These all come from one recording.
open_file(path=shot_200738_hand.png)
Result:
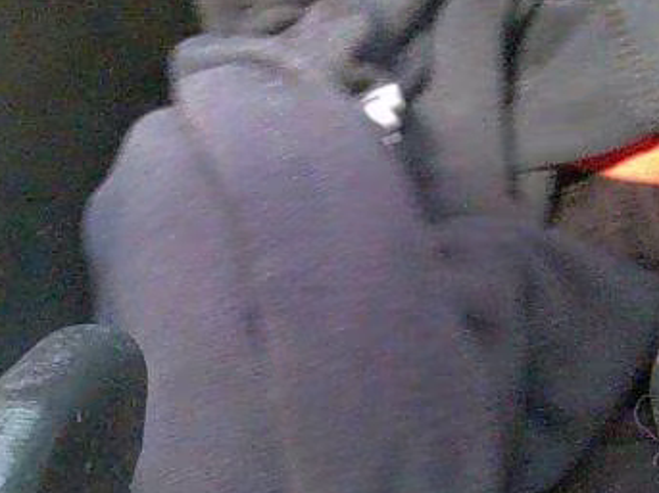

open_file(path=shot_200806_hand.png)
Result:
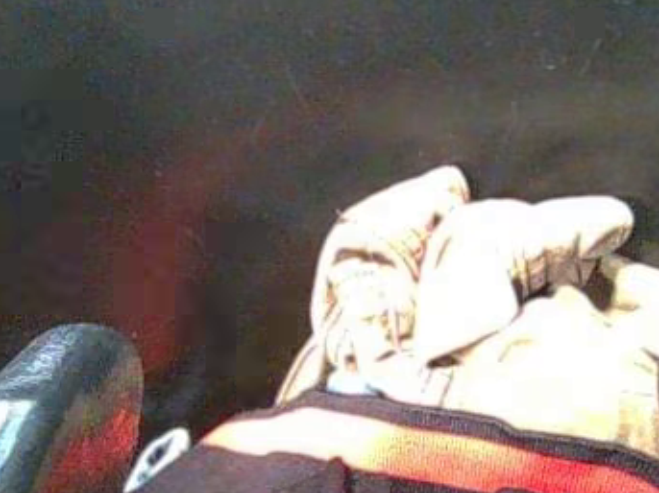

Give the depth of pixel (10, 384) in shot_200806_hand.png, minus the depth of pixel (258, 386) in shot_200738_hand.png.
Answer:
-6.5 centimeters
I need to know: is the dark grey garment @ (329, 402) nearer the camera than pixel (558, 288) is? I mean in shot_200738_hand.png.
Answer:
Yes
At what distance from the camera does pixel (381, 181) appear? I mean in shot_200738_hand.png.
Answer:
Roughly 16.7 centimeters
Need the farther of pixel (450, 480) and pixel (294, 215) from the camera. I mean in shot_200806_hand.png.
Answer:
Pixel (294, 215)
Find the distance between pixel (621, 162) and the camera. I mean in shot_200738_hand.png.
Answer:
Roughly 23.7 centimeters
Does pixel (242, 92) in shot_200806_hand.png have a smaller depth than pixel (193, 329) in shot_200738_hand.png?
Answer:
No
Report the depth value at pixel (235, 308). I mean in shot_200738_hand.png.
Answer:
Roughly 15.1 centimeters
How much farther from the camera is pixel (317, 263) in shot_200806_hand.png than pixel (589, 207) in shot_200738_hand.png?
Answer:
5.2 centimeters
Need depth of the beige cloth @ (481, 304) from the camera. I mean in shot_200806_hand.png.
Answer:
Roughly 24.2 centimeters
